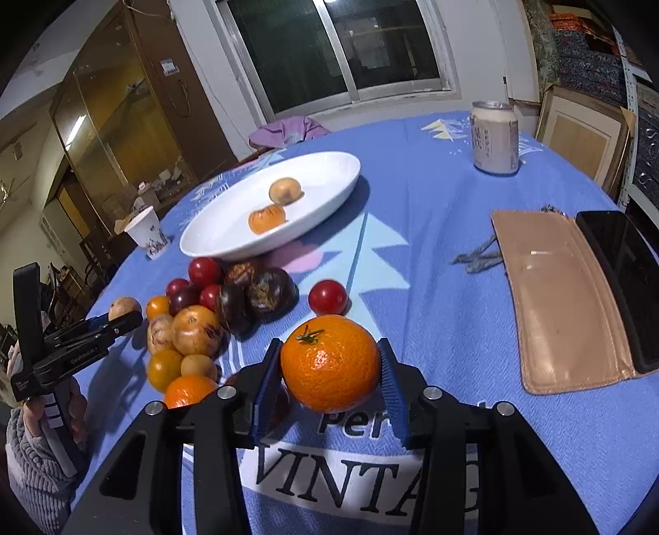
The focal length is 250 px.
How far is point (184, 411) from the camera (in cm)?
6.6
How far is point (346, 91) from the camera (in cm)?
116.3
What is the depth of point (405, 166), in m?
0.325
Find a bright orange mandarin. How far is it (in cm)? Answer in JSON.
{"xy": [330, 374], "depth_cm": 9.4}
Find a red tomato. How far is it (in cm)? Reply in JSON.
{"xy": [328, 298], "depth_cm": 16.7}
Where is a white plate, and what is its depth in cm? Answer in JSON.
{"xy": [218, 233], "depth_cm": 33.7}
